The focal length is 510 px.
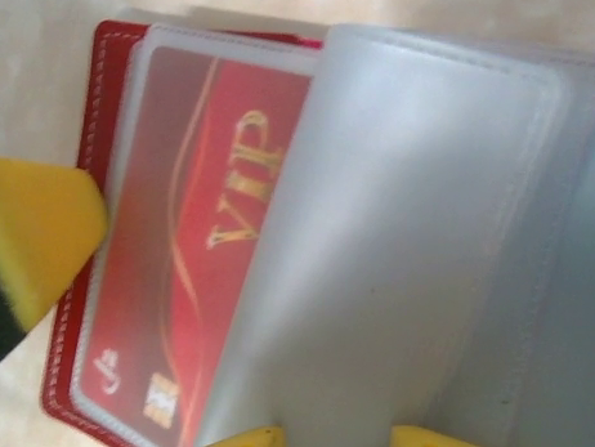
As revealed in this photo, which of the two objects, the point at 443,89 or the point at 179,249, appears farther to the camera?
the point at 179,249

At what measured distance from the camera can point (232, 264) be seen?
0.106 meters

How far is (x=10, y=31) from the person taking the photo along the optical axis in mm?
163

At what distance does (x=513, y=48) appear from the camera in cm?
8.5

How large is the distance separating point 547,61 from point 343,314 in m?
0.055

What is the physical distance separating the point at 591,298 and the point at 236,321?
6.6 cm

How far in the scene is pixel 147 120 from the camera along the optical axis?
120 millimetres

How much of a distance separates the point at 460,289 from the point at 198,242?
0.182 ft

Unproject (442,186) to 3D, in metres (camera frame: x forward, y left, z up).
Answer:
(0.085, -0.025, 0.006)

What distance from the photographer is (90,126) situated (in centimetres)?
13.2

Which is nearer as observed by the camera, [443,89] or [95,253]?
[443,89]

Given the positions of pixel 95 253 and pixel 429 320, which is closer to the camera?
pixel 429 320

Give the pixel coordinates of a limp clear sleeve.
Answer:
[438,229]

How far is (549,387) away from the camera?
0.082 meters

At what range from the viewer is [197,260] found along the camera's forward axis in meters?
0.110

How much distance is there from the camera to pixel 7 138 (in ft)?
0.533

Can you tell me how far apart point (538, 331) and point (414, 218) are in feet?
0.096

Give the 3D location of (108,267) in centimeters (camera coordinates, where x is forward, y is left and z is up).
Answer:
(12.4, 4.5, -1.1)
